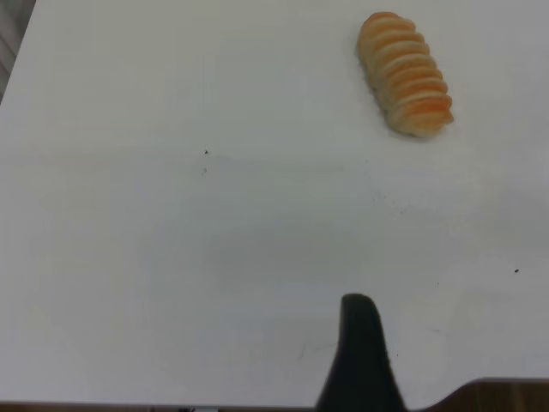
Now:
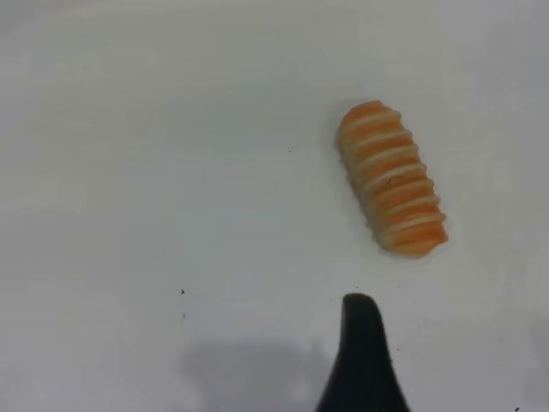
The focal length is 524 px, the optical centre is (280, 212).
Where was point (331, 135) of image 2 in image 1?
[351, 45]
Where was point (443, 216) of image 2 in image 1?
[450, 99]
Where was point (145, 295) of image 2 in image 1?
[173, 154]
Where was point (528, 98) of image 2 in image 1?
[528, 29]
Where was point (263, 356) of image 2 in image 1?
[276, 209]
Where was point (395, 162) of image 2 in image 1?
[406, 51]
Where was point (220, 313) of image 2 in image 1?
[240, 173]
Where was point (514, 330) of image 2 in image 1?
[514, 205]
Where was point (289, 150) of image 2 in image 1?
[313, 54]
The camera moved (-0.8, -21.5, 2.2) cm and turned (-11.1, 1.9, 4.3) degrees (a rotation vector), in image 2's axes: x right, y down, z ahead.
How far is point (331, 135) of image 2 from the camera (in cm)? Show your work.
Match in image 1: (351, 45)
Lens distortion: small
Without the rotation = (351, 45) rotated by (11.1, -1.9, -4.3) degrees = (321, -80)
Disparity in y = -80 − 135 = -215 px
Pixels from centre = -80 − 212 = -292 px
Depth = (focal length × move down − pixels from centre × move ahead) / disparity = (524 × (-21.5) − (-292) × 2.2) / (-215) = (-11266 − (-642.4)) / (-215) = -10623.6 / (-215) = 49.4 cm
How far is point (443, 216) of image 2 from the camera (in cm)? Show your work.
Match in image 1: (450, 99)
Lens distortion: small
Without the rotation = (450, 99) rotated by (11.1, -1.9, -4.3) degrees = (428, -24)
Disparity in y = -24 − 216 = -240 px
Pixels from centre = -24 − 212 = -236 px
Depth = (focal length × move down − pixels from centre × move ahead) / disparity = (524 × (-21.5) − (-236) × 2.2) / (-240) = (-11266 − (-519.2)) / (-240) = -10746.8 / (-240) = 44.8 cm
